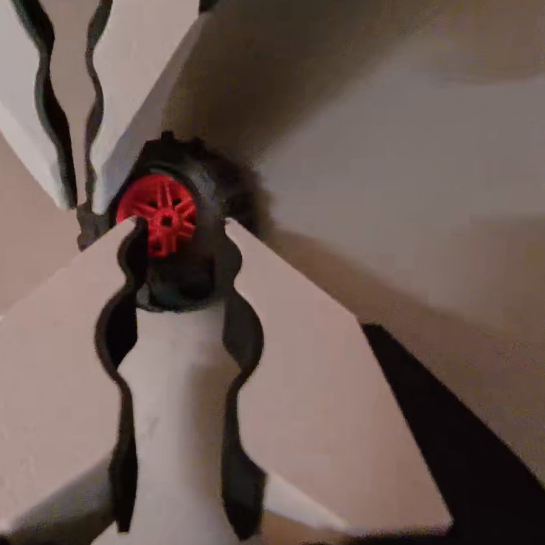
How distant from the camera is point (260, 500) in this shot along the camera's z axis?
71 millimetres

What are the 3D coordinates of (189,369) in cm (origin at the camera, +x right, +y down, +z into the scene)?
(-3.0, 3.3, 17.6)

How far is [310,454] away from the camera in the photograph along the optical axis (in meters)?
0.074

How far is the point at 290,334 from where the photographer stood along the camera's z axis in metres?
0.096

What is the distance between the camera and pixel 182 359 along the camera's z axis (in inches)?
6.94

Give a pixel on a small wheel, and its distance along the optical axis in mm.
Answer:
(162,215), 157 mm

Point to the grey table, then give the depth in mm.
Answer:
[402,129], 184 mm

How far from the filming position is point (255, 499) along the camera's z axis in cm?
7.2

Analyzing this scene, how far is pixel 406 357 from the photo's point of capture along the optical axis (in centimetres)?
9.4

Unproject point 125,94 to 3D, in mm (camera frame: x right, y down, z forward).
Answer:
(-35, -42, 118)

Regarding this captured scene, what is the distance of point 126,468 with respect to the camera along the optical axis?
71mm

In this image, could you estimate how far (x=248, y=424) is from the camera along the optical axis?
3.04 inches
